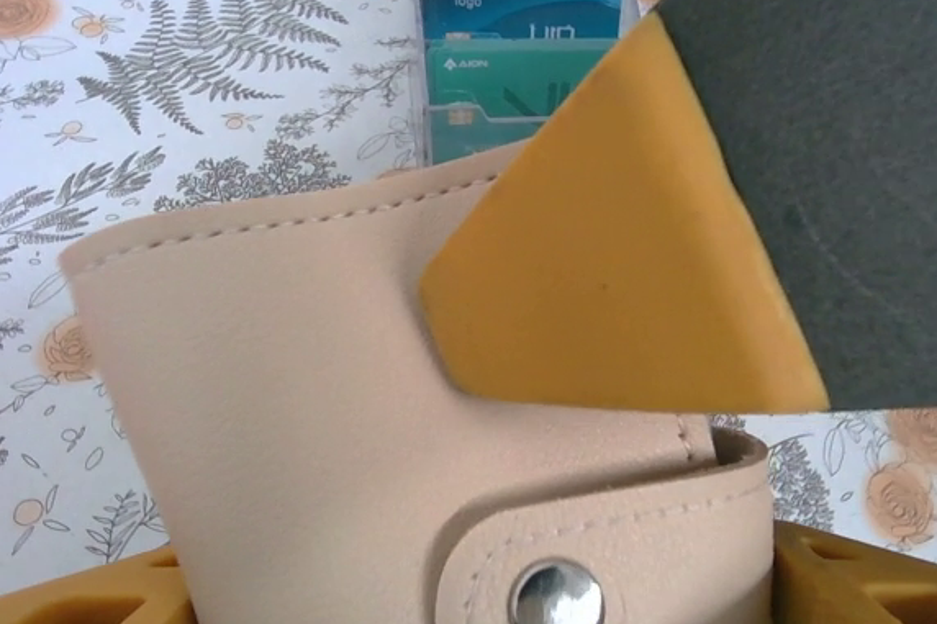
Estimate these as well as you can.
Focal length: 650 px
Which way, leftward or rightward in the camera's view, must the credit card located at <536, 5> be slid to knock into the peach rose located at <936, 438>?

Rightward

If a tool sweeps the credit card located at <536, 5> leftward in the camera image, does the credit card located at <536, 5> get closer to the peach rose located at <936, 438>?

No

